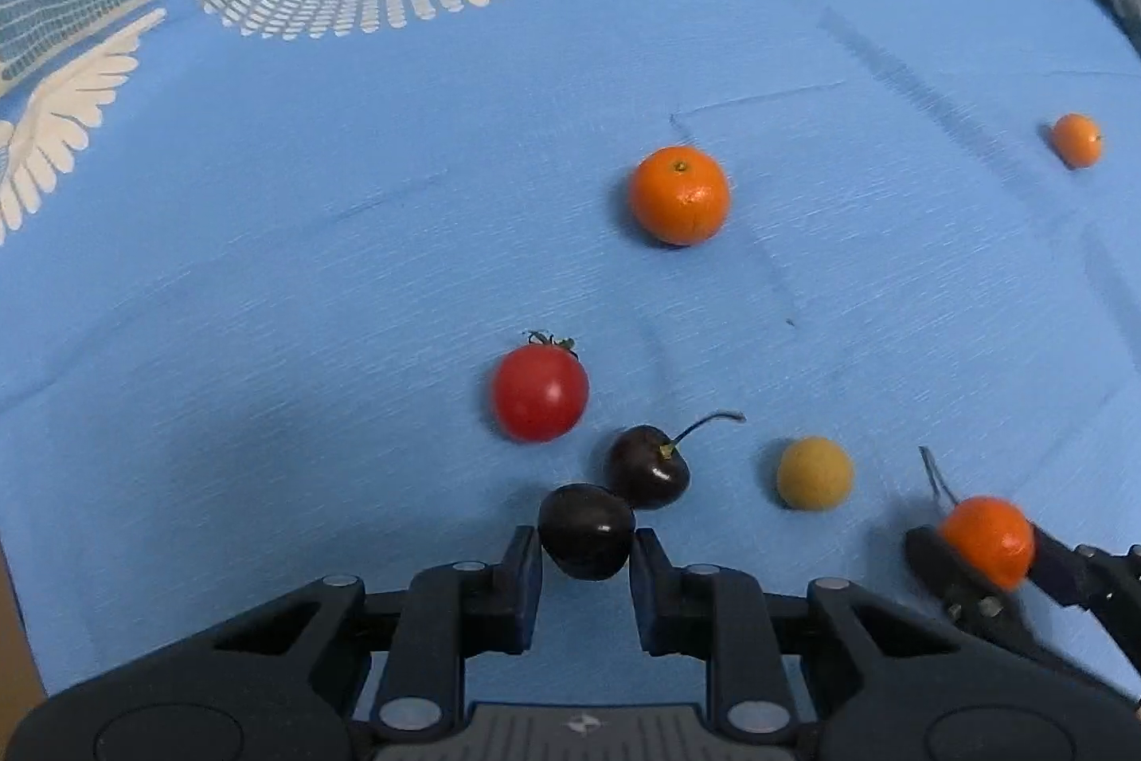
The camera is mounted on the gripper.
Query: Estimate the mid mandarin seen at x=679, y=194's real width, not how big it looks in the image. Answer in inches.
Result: It measures about 1.5 inches.
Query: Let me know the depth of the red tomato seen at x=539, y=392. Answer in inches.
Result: 6.9 inches.
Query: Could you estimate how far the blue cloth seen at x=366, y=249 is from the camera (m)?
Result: I'd say 0.206 meters.
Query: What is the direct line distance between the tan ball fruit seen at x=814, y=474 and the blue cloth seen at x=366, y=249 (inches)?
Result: Straight line: 7.0 inches.
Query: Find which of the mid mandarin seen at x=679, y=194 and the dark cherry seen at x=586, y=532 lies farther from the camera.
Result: I'd go with the mid mandarin.
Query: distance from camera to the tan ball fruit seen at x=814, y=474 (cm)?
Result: 18.0 centimeters, roughly.
